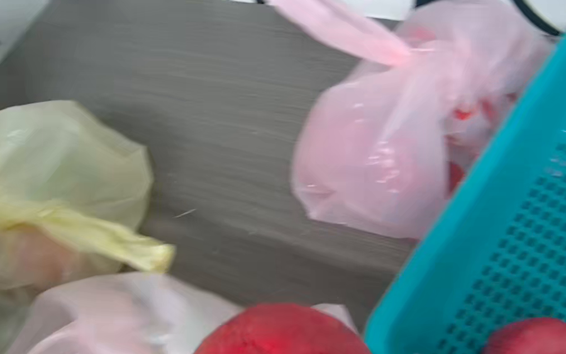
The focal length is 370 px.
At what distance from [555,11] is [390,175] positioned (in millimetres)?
350

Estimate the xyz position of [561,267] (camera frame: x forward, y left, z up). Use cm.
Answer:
(31.1, -24.1, -7.3)

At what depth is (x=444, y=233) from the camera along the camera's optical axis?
24.1 cm

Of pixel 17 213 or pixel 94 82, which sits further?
pixel 94 82

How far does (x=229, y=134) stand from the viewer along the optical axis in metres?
0.472

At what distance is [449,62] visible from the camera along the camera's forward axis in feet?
0.993

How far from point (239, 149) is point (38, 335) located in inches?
10.36

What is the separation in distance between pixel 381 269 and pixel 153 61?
43.4cm

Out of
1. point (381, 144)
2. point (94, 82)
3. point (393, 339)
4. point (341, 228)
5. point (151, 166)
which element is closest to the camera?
point (393, 339)

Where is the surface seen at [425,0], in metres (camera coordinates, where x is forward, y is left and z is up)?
(0.504, -0.190, 0.218)

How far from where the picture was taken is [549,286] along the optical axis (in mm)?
306

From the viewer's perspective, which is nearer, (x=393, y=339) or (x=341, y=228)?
(x=393, y=339)

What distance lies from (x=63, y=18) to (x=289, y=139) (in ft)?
1.631

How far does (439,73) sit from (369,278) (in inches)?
7.05

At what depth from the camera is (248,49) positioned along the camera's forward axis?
0.542m

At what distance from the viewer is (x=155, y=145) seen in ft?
1.602

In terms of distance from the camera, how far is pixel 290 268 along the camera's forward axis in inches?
14.58

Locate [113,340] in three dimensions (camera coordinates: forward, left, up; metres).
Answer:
(0.241, 0.108, -0.099)

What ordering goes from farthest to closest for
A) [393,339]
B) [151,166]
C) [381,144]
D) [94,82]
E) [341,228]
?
[94,82] → [151,166] → [341,228] → [381,144] → [393,339]

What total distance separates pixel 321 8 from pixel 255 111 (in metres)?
0.208

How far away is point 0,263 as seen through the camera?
33.4 centimetres

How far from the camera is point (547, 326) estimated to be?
24.4cm
